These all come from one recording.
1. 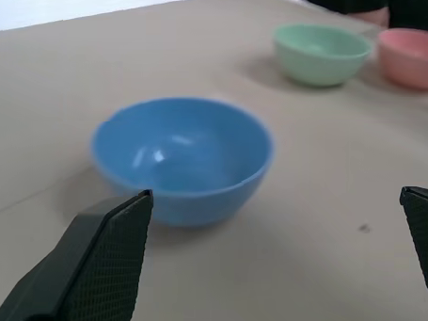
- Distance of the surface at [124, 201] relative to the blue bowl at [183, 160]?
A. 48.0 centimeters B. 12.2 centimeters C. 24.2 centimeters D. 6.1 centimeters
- C. 24.2 centimeters
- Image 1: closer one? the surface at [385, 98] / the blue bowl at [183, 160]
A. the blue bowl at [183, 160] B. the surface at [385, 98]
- A. the blue bowl at [183, 160]
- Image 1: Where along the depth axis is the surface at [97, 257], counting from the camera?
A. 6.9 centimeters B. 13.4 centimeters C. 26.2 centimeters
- A. 6.9 centimeters
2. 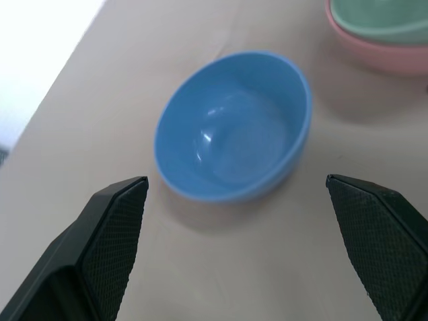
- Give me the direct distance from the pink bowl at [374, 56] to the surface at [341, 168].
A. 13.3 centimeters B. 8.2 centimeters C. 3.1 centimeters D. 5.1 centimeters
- B. 8.2 centimeters
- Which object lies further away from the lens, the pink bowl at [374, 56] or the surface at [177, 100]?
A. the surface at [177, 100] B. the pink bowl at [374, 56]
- A. the surface at [177, 100]
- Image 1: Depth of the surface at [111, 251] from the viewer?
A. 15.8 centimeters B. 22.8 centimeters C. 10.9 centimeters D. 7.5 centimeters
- D. 7.5 centimeters
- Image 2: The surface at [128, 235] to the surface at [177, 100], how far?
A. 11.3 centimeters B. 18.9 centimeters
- B. 18.9 centimeters
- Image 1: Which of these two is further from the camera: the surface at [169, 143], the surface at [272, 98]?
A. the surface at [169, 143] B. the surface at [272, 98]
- B. the surface at [272, 98]
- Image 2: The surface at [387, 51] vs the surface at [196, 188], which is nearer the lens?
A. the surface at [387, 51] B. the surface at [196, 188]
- A. the surface at [387, 51]
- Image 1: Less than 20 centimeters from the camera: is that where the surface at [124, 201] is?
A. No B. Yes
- B. Yes
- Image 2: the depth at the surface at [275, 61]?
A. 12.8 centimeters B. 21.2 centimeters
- B. 21.2 centimeters
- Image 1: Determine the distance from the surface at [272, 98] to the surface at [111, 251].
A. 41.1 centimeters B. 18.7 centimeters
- A. 41.1 centimeters
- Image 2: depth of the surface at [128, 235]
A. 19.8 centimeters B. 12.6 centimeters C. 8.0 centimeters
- C. 8.0 centimeters
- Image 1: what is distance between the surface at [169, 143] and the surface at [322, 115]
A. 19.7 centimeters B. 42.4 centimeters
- A. 19.7 centimeters
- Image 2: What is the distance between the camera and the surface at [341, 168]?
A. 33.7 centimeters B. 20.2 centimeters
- B. 20.2 centimeters
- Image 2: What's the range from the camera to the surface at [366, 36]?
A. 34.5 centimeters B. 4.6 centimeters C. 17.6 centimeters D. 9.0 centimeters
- C. 17.6 centimeters
